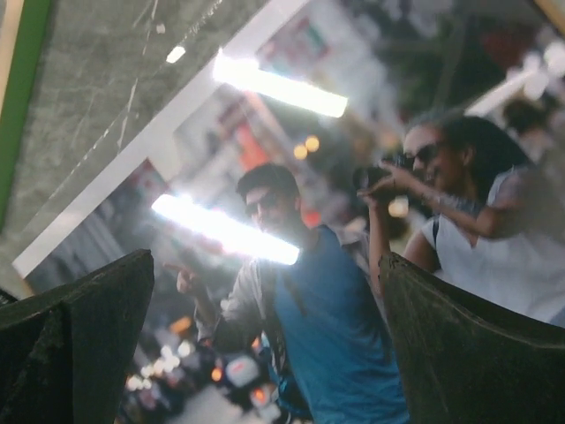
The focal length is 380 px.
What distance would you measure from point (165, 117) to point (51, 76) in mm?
109

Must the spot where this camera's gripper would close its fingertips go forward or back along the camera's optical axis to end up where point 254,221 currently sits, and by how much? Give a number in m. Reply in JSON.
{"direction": "forward", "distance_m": 0.102}

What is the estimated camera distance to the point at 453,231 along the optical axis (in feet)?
0.709

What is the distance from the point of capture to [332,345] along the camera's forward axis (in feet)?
0.812

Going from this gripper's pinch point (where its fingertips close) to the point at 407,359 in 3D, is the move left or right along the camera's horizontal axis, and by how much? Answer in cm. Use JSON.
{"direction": "right", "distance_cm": 4.4}

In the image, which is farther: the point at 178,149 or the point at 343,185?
the point at 178,149

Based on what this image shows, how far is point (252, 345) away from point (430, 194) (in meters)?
0.154

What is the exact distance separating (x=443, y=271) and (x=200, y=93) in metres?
0.186

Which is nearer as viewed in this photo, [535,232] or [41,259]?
[535,232]

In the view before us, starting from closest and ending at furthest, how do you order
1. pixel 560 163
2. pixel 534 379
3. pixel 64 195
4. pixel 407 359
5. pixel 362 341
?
pixel 534 379 → pixel 407 359 → pixel 560 163 → pixel 362 341 → pixel 64 195

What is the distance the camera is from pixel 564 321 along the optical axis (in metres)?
0.206

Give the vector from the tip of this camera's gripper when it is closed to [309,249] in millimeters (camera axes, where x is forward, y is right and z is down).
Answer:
(94, 24, 6)

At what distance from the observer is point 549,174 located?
198 millimetres

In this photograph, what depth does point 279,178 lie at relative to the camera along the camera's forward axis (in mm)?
242

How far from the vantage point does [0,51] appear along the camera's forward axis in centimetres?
28.0

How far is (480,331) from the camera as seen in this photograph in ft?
0.242

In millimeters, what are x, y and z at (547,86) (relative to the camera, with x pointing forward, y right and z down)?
(193, 134, -64)

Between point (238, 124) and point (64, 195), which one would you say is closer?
point (238, 124)

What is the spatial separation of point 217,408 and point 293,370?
0.232 feet

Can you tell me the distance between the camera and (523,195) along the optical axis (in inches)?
8.00

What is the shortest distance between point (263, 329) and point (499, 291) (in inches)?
5.76

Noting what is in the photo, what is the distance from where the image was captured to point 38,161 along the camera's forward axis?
12.03 inches

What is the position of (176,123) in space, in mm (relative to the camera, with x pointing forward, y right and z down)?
(258, -72, -60)

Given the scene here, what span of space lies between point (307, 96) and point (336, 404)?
19.8cm

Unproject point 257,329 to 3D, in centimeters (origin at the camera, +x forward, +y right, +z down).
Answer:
(26.2, -1.7, 8.0)

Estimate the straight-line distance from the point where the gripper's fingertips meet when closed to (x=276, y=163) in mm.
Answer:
104

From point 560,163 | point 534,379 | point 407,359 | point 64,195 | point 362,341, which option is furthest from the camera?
point 64,195
